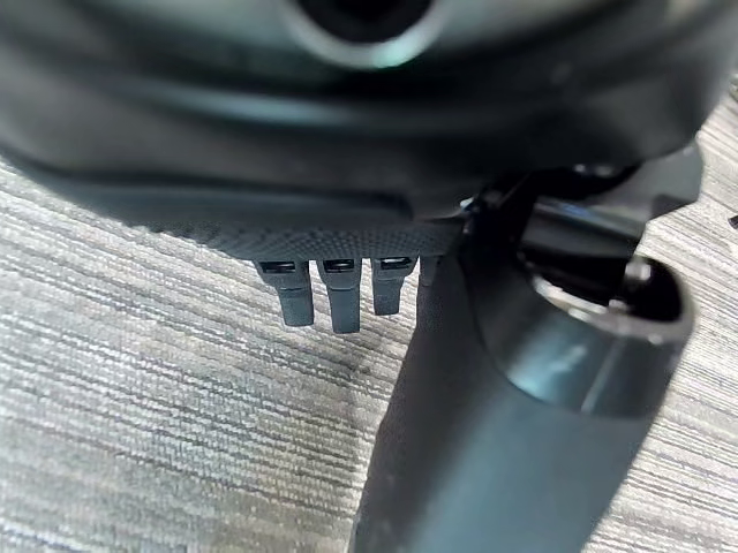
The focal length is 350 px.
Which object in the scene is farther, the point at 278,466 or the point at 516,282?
the point at 278,466

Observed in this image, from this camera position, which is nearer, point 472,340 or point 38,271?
point 472,340

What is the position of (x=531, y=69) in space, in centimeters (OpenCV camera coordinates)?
(2.0, -3.0, 4.7)

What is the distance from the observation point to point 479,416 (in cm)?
6.4

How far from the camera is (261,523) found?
14.7 centimetres

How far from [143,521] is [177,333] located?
74 mm

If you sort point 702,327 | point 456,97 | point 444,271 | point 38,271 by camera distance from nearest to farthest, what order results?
point 456,97 → point 444,271 → point 38,271 → point 702,327

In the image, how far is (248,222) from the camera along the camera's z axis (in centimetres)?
7.2

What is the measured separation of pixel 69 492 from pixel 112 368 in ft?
0.156

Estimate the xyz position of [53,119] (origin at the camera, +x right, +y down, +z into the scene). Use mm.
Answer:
(-46, -24, 48)

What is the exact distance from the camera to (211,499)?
145mm

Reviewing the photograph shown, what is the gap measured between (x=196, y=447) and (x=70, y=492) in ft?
0.146

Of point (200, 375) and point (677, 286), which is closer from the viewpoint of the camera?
point (677, 286)

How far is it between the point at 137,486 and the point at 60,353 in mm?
64

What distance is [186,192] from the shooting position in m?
0.061

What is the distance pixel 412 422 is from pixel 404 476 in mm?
13

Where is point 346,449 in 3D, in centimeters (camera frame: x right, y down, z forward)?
(-1.8, 7.5, 16.6)

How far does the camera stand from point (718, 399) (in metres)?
0.248

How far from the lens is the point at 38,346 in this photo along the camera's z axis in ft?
0.477

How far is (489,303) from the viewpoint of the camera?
62 millimetres

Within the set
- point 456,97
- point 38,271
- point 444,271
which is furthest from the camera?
point 38,271

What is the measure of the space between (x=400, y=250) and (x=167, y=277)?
13.4cm

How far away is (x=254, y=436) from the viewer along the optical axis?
0.157m
